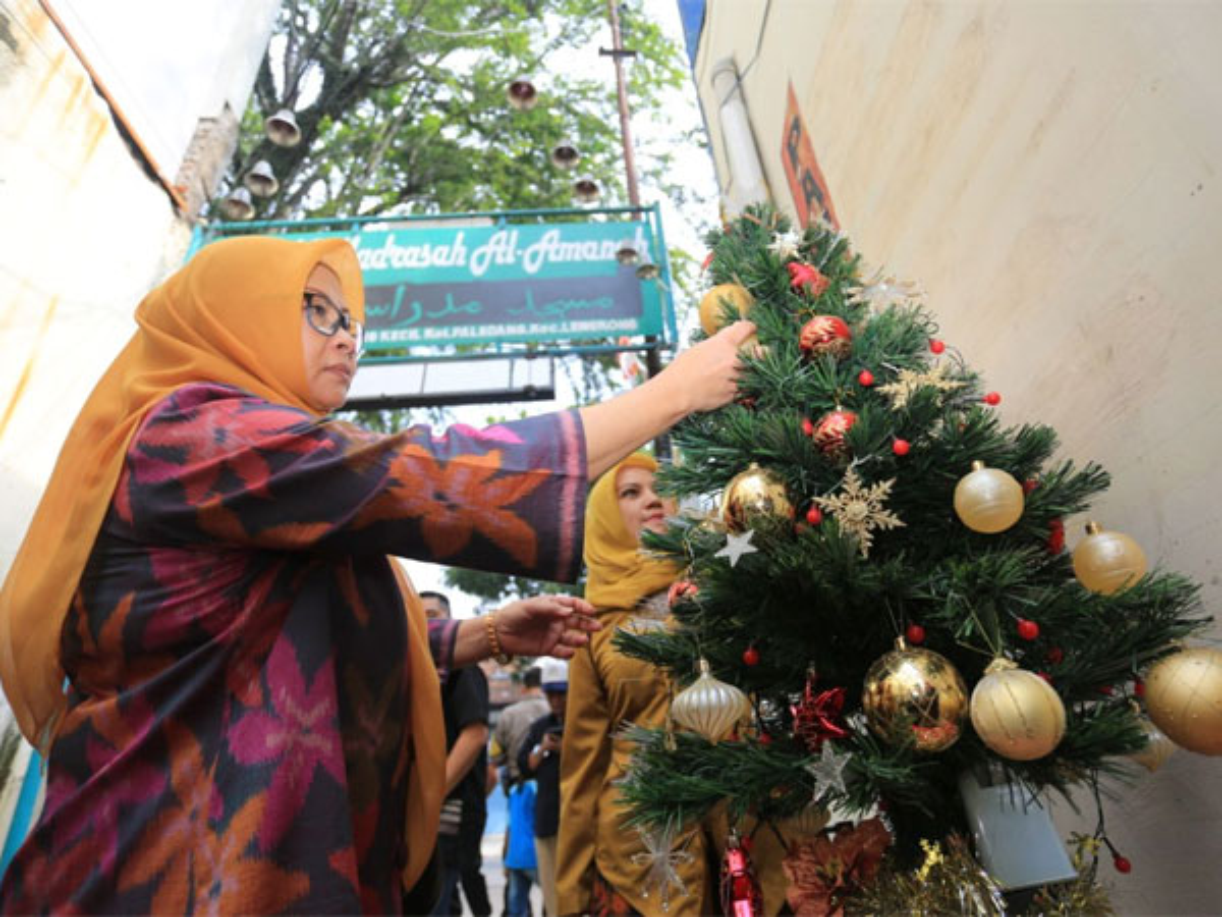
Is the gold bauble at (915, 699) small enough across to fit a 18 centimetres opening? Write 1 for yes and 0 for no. 1
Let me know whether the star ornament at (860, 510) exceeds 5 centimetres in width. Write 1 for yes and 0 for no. 1
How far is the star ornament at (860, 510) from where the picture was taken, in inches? 31.3 inches.
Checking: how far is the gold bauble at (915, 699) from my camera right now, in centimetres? It's about 72.1 centimetres away.
